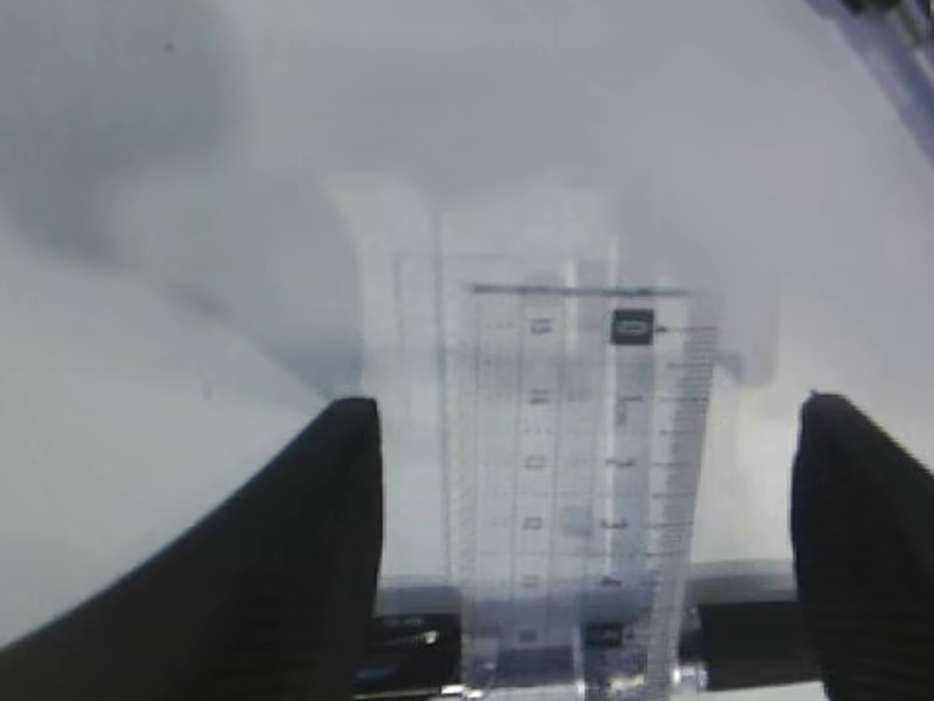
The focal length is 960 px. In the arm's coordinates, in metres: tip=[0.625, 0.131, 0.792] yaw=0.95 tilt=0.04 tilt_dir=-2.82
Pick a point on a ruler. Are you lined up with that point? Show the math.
Ruler: pixel (579, 376)
Going straight down, the gripper lands at: (591, 395)
Offset right in the image ≈ -0.001 m
Offset up in the image ≈ 0.003 m
Image right, in the arm's axes = (cos(yaw), sin(yaw)) = (cos(0.95), sin(0.95)) = (0.582, 0.813)
Image up, in the arm's axes = (-sin(yaw), cos(yaw)) = (-0.813, 0.582)
Move = offset right · image right + offset up · image up = -0.001 · (0.582, 0.813) + 0.003 · (-0.813, 0.582) = (-0.003, 0.001) m
New position = tip + move = (0.625, 0.131) + (-0.003, 0.001) = (0.622, 0.132) m
Length of the move = √((-0.003)² + 0.001²) = 0.003 m
Lined up (within 0.02 m)? 0.003 < 0.02, so yes
